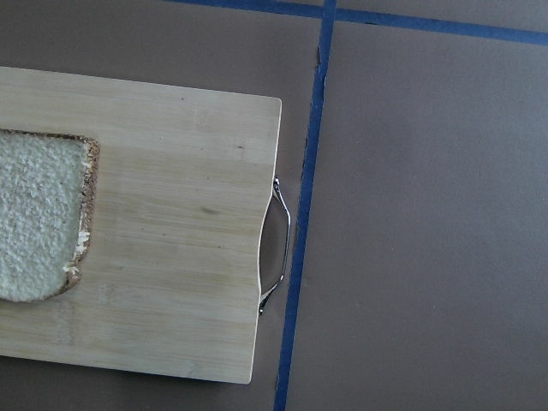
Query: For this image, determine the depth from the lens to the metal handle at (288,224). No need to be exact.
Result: about 348 millimeters
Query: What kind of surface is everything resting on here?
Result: Everything rests on a flat, plain grey-brown surface marked with blue tape.
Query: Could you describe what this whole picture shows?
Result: A light wooden cutting board lies on a plain grey-brown surface, with a slice of bread on it that is partly cut off by the left edge of the photo. The board has a curved metal handle on its right side. Strips of blue tape run across the surface, crossing near the top.
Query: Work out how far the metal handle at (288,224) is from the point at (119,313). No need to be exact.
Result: about 166 millimeters
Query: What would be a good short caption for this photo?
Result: A slice of bread on a wooden cutting board beside lines of blue tape.
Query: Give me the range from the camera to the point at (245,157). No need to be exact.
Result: about 336 millimeters
